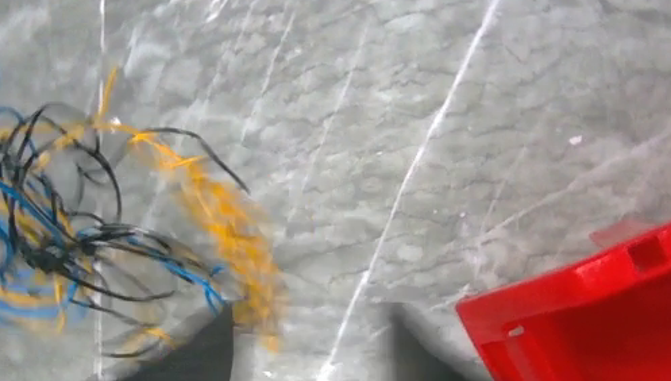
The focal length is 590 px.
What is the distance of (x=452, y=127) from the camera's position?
8.98 inches

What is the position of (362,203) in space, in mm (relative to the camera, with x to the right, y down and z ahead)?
(11, 5, 239)

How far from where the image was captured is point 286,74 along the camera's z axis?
25.1cm

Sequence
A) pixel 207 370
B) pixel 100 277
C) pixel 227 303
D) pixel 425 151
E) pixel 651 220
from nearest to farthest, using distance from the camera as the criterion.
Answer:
pixel 207 370 → pixel 651 220 → pixel 425 151 → pixel 227 303 → pixel 100 277

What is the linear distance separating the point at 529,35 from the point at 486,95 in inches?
1.01

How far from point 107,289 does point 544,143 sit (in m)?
0.21

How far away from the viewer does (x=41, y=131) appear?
0.29m

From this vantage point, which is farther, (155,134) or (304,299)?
(155,134)

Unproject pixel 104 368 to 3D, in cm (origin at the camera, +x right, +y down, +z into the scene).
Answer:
(-11.4, 8.7, 28.1)

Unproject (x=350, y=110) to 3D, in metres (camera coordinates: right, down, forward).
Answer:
(0.006, -0.032, 0.242)

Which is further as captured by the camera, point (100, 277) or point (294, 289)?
point (100, 277)

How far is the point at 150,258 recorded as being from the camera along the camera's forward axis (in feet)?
0.89

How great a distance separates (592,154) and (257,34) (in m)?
0.14

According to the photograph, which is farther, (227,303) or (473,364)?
(227,303)

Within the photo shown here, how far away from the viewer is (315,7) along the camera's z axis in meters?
0.25

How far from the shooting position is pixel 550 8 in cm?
21.8

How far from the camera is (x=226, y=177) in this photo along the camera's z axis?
0.853 ft

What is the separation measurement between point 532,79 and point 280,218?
4.49 inches

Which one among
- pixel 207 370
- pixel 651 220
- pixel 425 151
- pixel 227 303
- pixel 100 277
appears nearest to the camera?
pixel 207 370

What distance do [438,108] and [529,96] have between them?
0.111 feet

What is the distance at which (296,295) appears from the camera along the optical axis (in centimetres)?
24.8

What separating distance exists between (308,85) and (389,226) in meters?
0.07

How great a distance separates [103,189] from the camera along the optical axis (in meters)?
0.28
